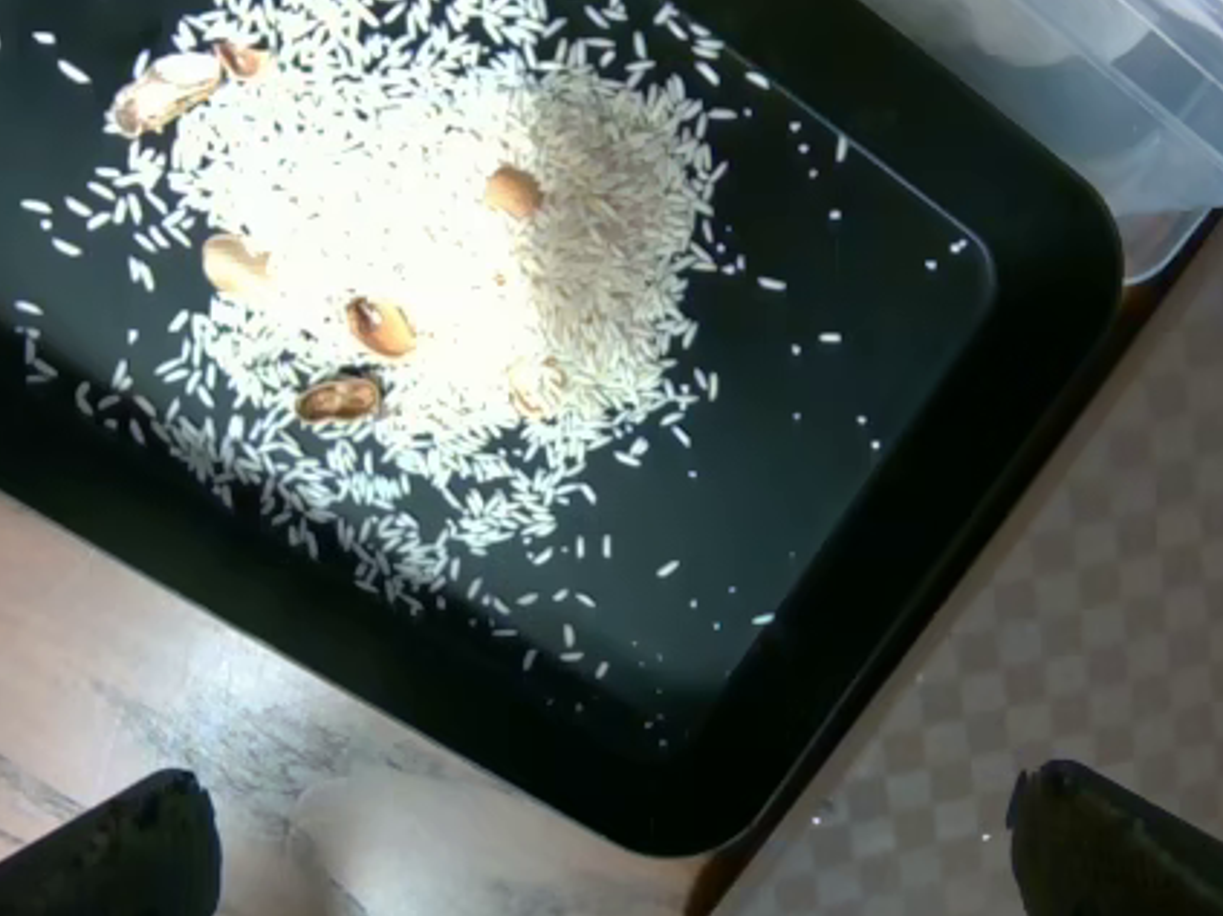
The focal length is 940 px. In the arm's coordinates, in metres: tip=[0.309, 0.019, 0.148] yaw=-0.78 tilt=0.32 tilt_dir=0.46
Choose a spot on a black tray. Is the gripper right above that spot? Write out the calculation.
Black tray: at (663, 746)
Going straight down, the gripper lands at: (539, 523)
Gap right in the picture ≈ 0.035 m
Gap up in the picture ≈ -0.064 m
Picture right, in the arm's axes = (cos(yaw), sin(yaw)) = (cos(-0.78), sin(-0.78)) = (0.711, -0.703)
Picture up, in the arm's axes = (-sin(yaw), cos(yaw)) = (0.703, 0.711)
Move = gap right * picture right + gap up * picture up = 0.035 * (0.711, -0.703) + (-0.064) * (0.703, 0.711) = (-0.020, -0.070) m
Goal = tip + move = (0.309, 0.019) + (-0.020, -0.070) = (0.289, -0.051) m
Distance to move = sqrt((-0.020)^2 + (-0.070)^2) = 0.073 m
Lined up (within 0.02 m)? 0.073 >= 0.02, so no
